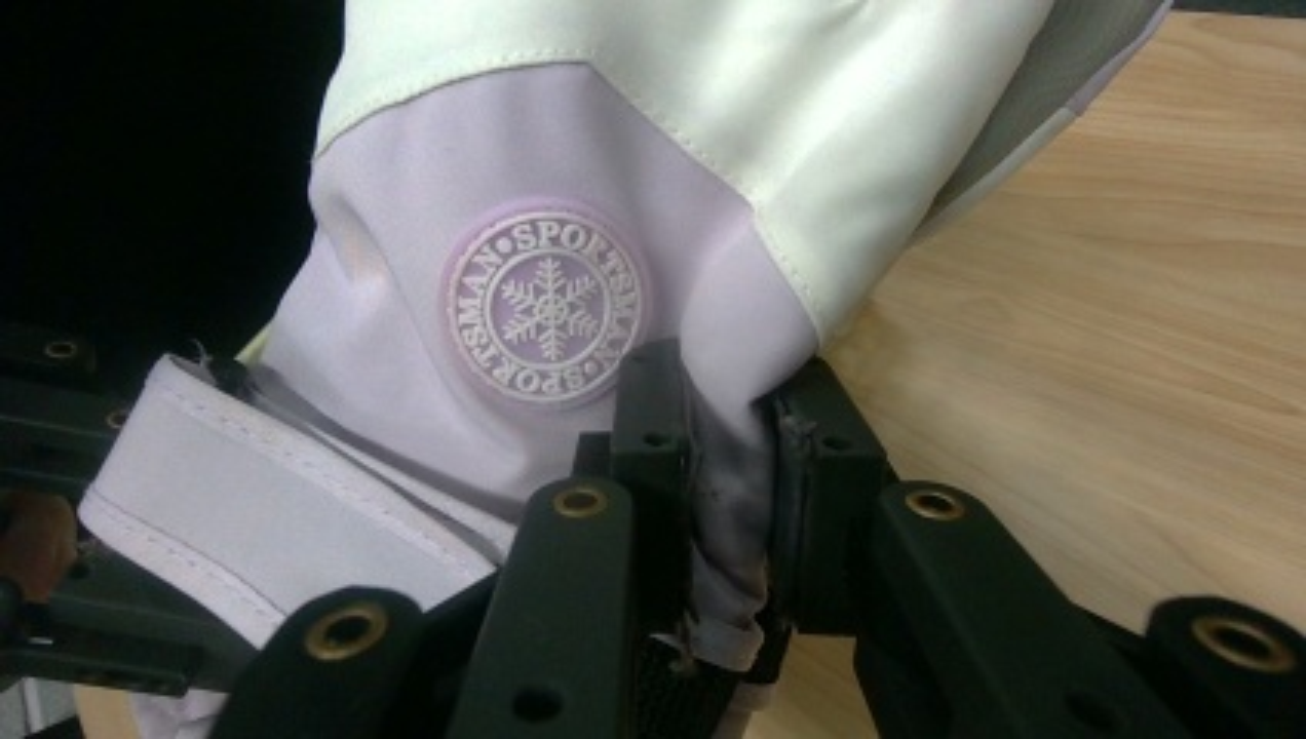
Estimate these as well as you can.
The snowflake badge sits 9.3 cm from the camera.
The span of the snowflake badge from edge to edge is 2.7 cm.
